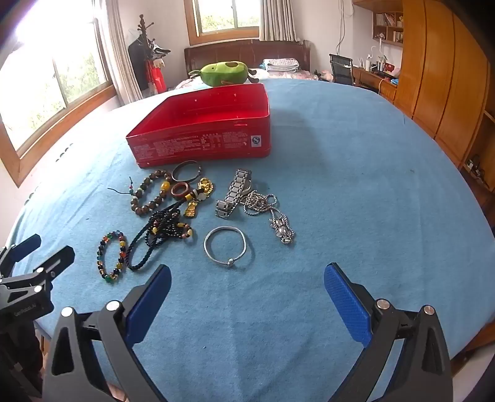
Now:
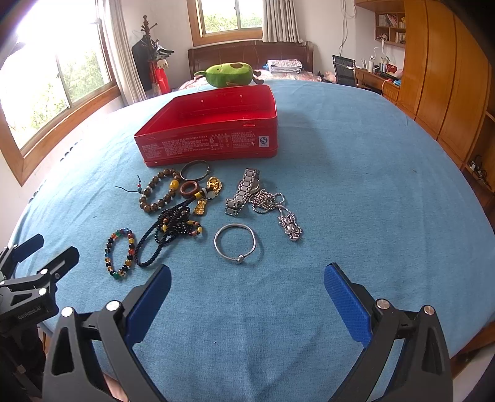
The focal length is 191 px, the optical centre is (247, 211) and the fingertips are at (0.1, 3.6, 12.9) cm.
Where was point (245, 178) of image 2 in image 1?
[236, 179]
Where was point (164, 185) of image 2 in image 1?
[155, 187]
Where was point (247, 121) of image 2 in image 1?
[239, 120]
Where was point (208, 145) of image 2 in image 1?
[200, 145]
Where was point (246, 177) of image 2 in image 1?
[237, 178]
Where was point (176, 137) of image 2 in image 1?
[168, 137]
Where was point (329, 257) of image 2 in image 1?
[321, 262]
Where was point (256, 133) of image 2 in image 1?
[248, 133]
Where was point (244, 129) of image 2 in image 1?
[236, 128]
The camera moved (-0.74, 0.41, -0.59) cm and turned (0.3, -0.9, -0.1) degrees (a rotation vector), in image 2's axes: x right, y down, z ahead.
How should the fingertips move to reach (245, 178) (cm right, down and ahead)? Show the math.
Match in image 1: (236, 179)
Lens distortion: small
Corrected for the turn = (236, 179) rotated by (-0.3, 0.9, 0.1) degrees = (239, 180)
Disparity in x = 239 − 245 = -6 px, too small to triangulate
Estimated depth ≈ 25.4 cm
Right of the camera = (x − centre x) × depth ÷ focal length = (245 − 247) × 25.4 ÷ 191 = -0.3 cm
Down from the camera = (y − centre y) × depth ÷ focal length = (178 − 211) × 25.4 ÷ 191 = -4.4 cm
From the fingertips = (right, down, depth) − fingertips = (-0.3, -4.4, 25.4) − (0.1, 3.6, 12.9) = (-0.4, -8.0, 12.5) cm
Is that point where the fingertips would close? no
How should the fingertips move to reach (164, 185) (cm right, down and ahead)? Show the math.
Match in image 1: (155, 187)
Lens distortion: small
Corrected for the turn = (155, 187) rotated by (-0.3, 0.9, 0.1) degrees = (159, 188)
Disparity in x = 159 − 164 = -5 px, too small to triangulate
Estimated depth ≈ 28.0 cm
Right of the camera ≈ -13.2 cm
Down from the camera ≈ -4.0 cm
From the fingertips = (right, down, depth) − fingertips = (-13.2, -4.0, 28.0) − (0.1, 3.6, 12.9) = (-13.3, -7.6, 15.1) cm
Is that point where the fingertips would close? no
